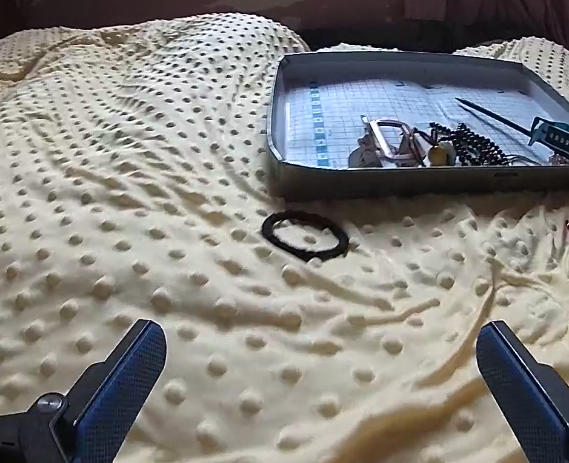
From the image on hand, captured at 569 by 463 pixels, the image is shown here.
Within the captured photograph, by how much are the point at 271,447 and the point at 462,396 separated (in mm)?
79

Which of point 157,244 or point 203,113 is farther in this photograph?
point 203,113

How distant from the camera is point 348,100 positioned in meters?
0.39

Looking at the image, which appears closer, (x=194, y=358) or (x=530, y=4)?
(x=194, y=358)

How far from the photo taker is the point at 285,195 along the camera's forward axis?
28.3cm

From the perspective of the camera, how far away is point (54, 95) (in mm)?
380

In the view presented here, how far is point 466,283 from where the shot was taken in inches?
7.63

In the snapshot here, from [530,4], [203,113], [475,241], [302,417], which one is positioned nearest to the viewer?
[302,417]

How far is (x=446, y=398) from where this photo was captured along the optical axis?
0.13 m

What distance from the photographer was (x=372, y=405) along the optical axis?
12.9 centimetres

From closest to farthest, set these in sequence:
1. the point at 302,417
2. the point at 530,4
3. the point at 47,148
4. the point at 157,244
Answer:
the point at 302,417 → the point at 157,244 → the point at 47,148 → the point at 530,4

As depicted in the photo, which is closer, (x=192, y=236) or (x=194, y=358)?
(x=194, y=358)

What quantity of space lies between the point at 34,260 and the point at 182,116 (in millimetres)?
205

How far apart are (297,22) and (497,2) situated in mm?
703

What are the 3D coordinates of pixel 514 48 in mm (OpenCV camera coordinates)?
(423, -343, 538)

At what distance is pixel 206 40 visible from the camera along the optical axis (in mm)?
485

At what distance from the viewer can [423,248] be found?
227 millimetres

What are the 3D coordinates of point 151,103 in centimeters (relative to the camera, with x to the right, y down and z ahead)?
(-13.7, -12.7, 34.5)

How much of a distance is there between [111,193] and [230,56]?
0.32 meters

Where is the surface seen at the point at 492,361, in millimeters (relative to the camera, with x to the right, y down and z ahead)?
(59, 38, 91)

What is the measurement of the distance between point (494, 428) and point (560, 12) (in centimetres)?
135.0

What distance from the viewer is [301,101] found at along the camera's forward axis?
0.40m

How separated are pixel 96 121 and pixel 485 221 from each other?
37.6cm
